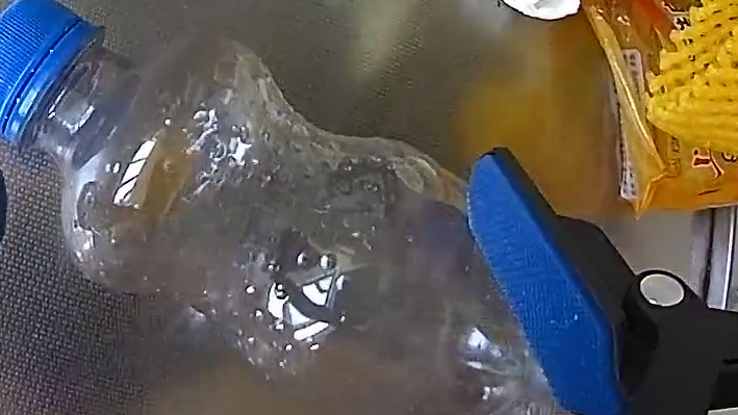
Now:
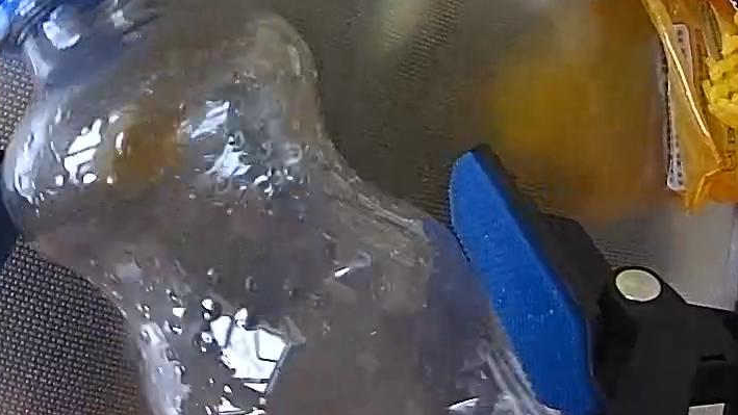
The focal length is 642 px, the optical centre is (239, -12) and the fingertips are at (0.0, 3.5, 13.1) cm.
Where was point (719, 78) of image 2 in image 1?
[658, 91]
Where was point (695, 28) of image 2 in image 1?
[647, 53]
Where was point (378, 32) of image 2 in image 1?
[348, 55]
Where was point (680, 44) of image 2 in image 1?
[630, 66]
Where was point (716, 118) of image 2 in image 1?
[658, 128]
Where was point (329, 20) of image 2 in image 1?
[303, 42]
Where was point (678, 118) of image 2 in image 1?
[628, 133]
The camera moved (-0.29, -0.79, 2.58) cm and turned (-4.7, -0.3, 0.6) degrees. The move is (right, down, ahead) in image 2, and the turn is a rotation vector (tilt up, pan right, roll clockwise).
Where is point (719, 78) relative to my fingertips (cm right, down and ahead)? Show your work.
Same point in image 1: (658, 91)
Lens distortion: too large to triangulate
Depth by eye ≈ 13.8 cm
Right of the camera ≈ 13.1 cm
Down from the camera ≈ 2.5 cm
From the fingertips = (right, down, depth) − fingertips = (13.1, 2.5, 13.8) − (0.0, 3.5, 13.1) = (13.1, -1.0, 0.7) cm
Would closing now pinch that exact spot? no
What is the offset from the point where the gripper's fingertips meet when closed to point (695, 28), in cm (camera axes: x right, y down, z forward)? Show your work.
Same point in image 1: (647, 53)
Lens distortion: too large to triangulate
Depth by eye ≈ 16.4 cm
Right of the camera ≈ 14.3 cm
Down from the camera ≈ 1.3 cm
From the fingertips = (right, down, depth) − fingertips = (14.3, 1.3, 16.4) − (0.0, 3.5, 13.1) = (14.3, -2.2, 3.3) cm
Would closing now pinch that exact spot? no
